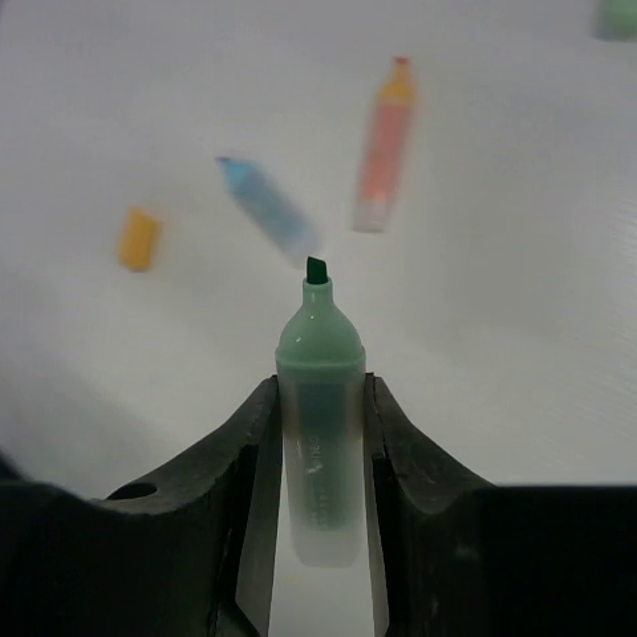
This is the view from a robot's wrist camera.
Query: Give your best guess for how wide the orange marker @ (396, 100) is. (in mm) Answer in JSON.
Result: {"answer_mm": 23}
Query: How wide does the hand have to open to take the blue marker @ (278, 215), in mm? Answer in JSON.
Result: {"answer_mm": 26}
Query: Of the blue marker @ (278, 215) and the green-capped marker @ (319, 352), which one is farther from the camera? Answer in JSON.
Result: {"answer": "blue marker"}
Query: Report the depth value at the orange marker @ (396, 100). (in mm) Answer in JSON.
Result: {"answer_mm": 309}
